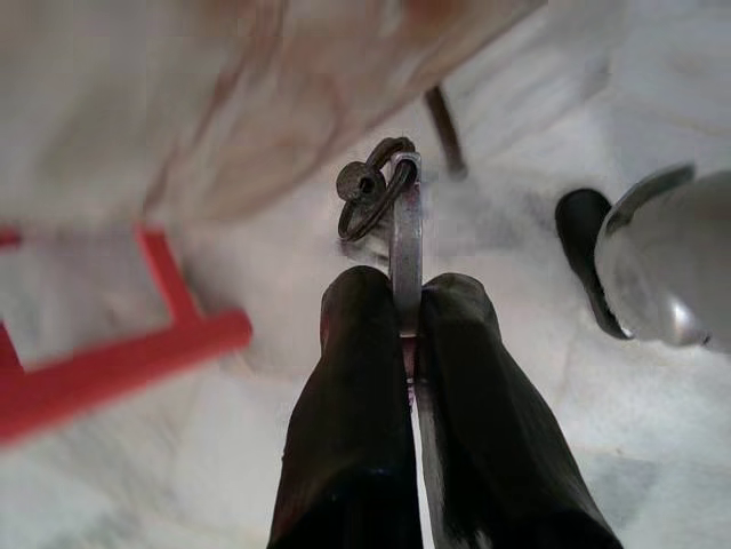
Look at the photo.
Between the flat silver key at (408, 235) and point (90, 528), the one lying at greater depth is point (90, 528).
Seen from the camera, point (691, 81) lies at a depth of 21.5 inches.
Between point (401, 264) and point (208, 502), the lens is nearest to point (401, 264).
